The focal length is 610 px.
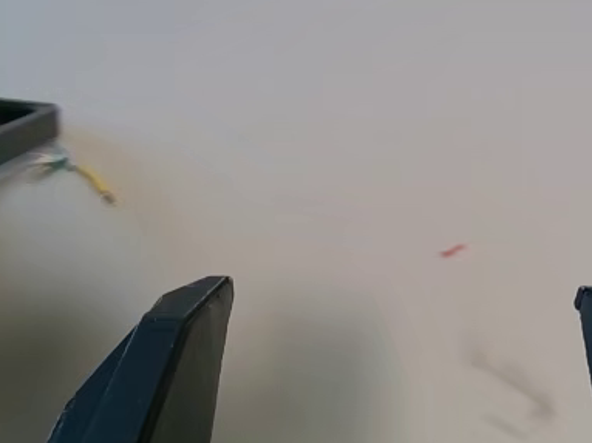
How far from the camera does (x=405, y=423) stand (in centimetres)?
18.5

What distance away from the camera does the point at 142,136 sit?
0.234m

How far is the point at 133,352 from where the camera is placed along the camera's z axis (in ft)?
0.297

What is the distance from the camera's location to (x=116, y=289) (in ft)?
0.669

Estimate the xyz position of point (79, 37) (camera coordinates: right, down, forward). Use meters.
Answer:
(-0.085, -0.073, 0.258)

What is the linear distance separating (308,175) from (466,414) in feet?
0.340

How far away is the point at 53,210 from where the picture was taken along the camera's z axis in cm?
21.8

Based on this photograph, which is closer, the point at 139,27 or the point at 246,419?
the point at 246,419

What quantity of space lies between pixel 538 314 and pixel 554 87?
11.2 centimetres

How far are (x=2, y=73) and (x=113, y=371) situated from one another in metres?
0.196

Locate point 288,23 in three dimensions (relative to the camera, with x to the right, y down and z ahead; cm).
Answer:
(-0.3, -8.6, 27.1)

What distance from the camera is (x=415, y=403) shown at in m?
0.189

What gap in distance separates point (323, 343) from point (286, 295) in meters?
0.021

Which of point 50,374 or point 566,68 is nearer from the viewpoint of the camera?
point 50,374

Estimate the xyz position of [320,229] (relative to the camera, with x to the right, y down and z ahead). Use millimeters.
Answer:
(9, 3, 222)

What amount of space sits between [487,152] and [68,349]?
169 millimetres

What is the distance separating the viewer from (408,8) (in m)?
0.283

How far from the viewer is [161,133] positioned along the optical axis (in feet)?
0.772

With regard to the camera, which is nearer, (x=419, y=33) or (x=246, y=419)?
(x=246, y=419)

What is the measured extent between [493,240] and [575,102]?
3.40 inches

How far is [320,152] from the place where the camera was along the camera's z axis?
0.238 m
